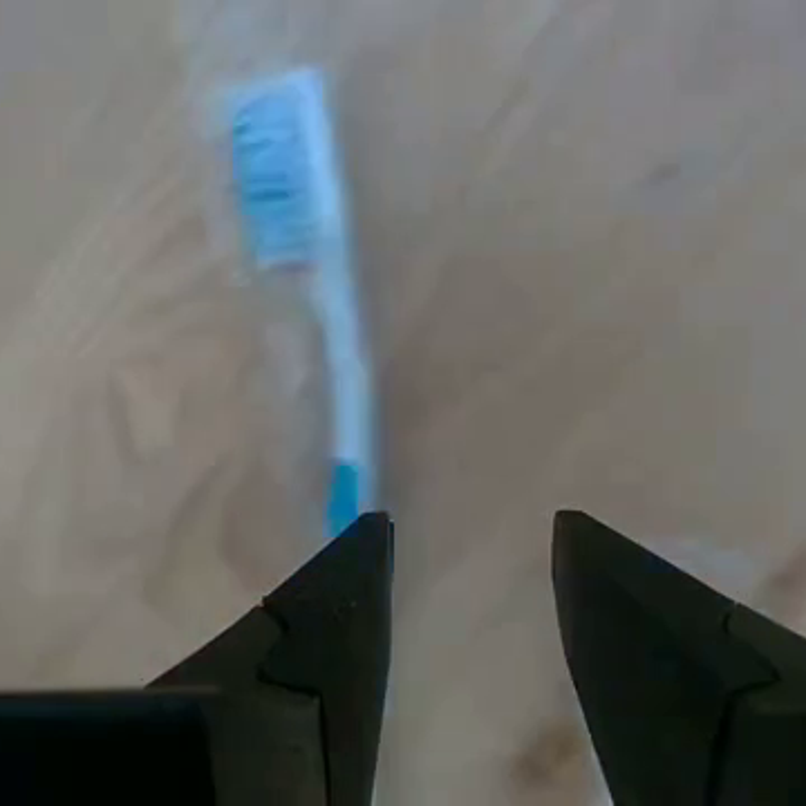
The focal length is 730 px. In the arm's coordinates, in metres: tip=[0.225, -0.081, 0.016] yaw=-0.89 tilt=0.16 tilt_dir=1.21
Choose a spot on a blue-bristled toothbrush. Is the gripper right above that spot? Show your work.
Blue-bristled toothbrush: pixel (283, 130)
Spot straight below the gripper: (466, 478)
Gap right in the picture ≈ -0.032 m
Gap up in the picture ≈ 0.063 m
Picture right, in the arm's axes = (cos(yaw), sin(yaw)) = (cos(-0.89), sin(-0.89)) = (0.629, -0.777)
Picture up, in the arm's axes = (-sin(yaw), cos(yaw)) = (0.777, 0.629)
Move = gap right * picture right + gap up * picture up = -0.032 * (0.629, -0.777) + 0.063 * (0.777, 0.629) = (0.029, 0.064) m
Goal = tip + move = (0.225, -0.081) + (0.029, 0.064) = (0.254, -0.017) m
Distance to move = sqrt(0.029^2 + 0.064^2) = 0.070 m
Lined up (within 0.02 m)? 0.070 >= 0.02, so no
